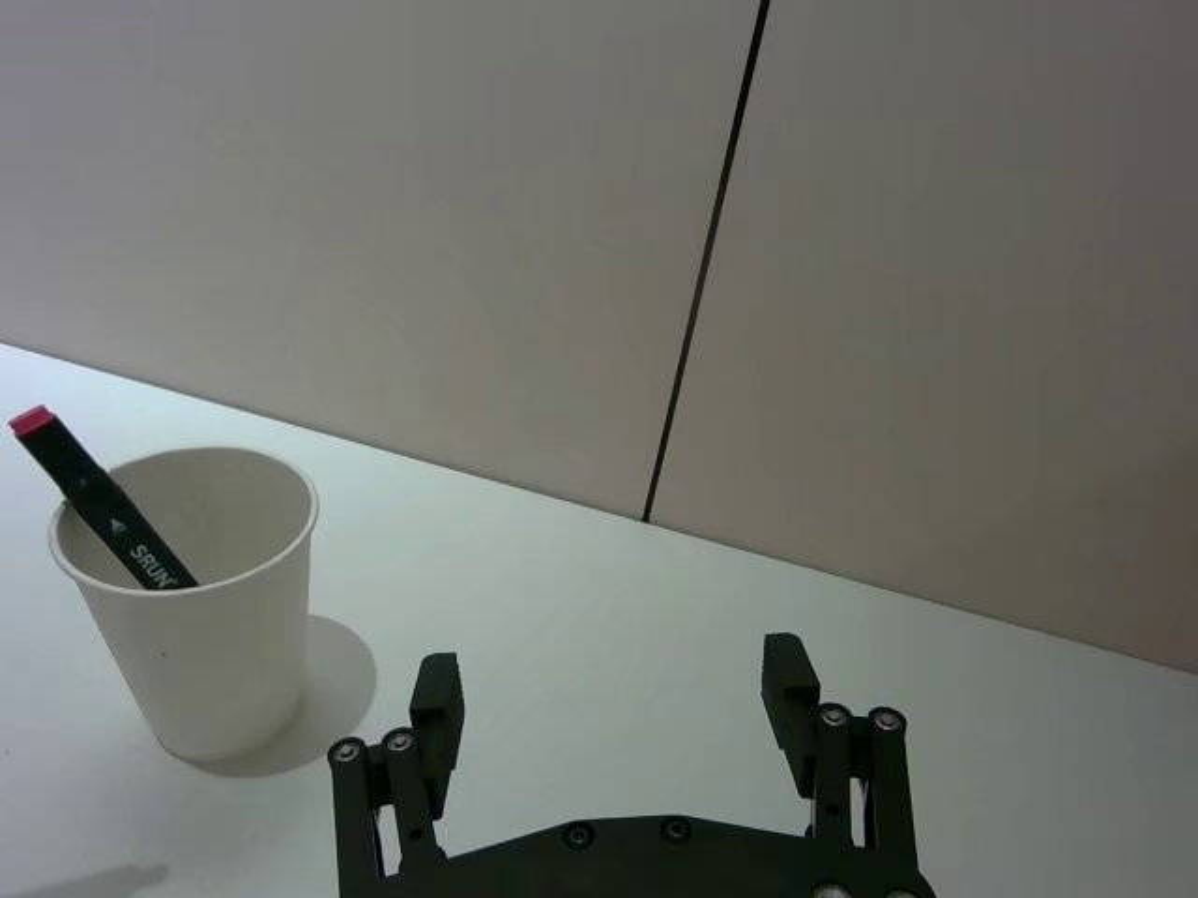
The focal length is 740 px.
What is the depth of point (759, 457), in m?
0.449
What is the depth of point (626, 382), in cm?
44.6
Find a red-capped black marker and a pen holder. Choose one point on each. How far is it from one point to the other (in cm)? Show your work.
Red-capped black marker: at (100, 502), depth ≈ 25.8 cm
Pen holder: at (189, 599), depth ≈ 24.2 cm
Offset in the image plane ≈ 5.1 cm
Depth offset = 25.8 − 24.2 = 1.6 cm
Total distance = √(offset in the image plane² + depth offset²) = √(5.1² + 1.6²) = 5.3 cm
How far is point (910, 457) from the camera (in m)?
0.422
